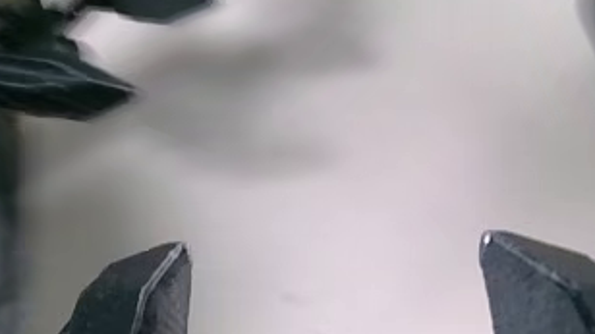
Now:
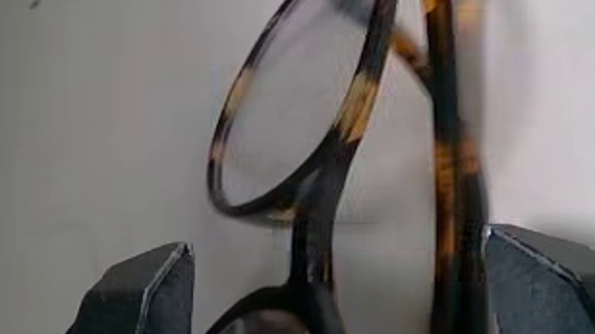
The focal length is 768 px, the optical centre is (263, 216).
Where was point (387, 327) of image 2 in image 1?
out of view
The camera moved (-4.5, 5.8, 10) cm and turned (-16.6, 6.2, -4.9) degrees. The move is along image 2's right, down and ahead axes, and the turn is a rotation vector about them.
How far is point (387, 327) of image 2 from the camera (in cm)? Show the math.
In image 1: out of view, so can't triangulate
Depth ~ 11.0 cm
